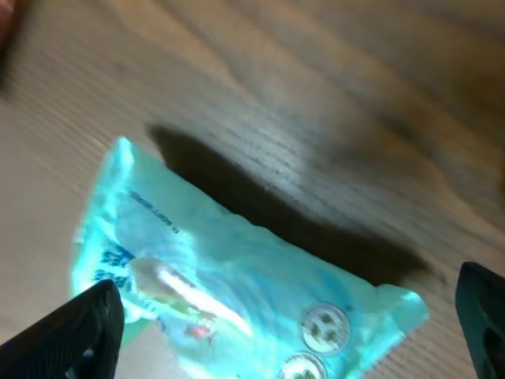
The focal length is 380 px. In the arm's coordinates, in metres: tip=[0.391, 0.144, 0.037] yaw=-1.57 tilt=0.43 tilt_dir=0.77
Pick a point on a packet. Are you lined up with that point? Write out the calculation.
Packet: pixel (264, 314)
Going straight down, the gripper lands at: (300, 272)
Gap right in the image ≈ -0.008 m
Gap up in the image ≈ -0.011 m
Image right, in the arm's axes = (cos(yaw), sin(yaw)) = (cos(-1.57), sin(-1.57)) = (0.001, -1.000)
Image up, in the arm's axes = (-sin(yaw), cos(yaw)) = (1.000, 0.001)
Move = gap right × image right + gap up × image up = -0.008 × (0.001, -1.000) + (-0.011) × (1.000, 0.001) = (-0.011, 0.008) m
New position = tip + move = (0.391, 0.144) + (-0.011, 0.008) = (0.380, 0.152) m
Distance to move = √((-0.011)² + 0.008²) = 0.014 m
Lined up (within 0.02 m)? 0.014 < 0.02, so yes
